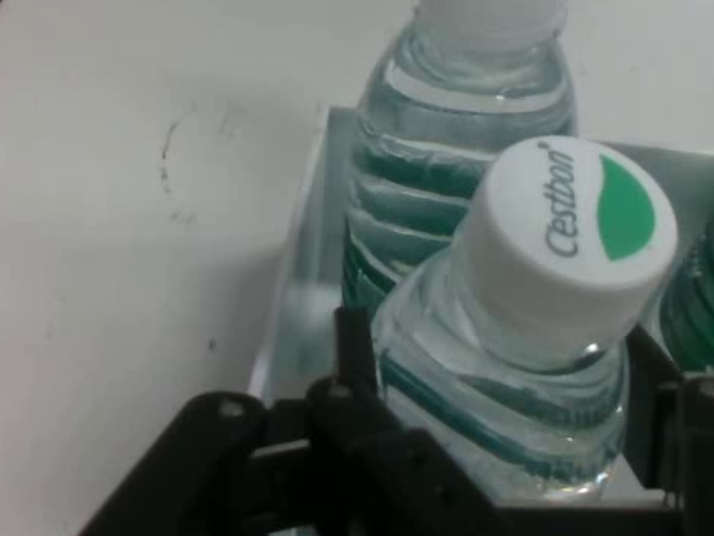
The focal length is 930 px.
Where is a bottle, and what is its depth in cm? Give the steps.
Position in the image: (473, 80)
Endpoints: (365, 90), (575, 123)
Size in the image = sqrt((575 - 365)^2 + (123 - 90)^2) = 213 px
Real size ≈ 5.3 cm
Distance from the camera = focal length * real size / size in the image = 930 * 5.3 / 213 = 23.1 cm
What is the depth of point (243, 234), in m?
0.376
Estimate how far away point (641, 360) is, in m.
0.163
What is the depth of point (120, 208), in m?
0.384
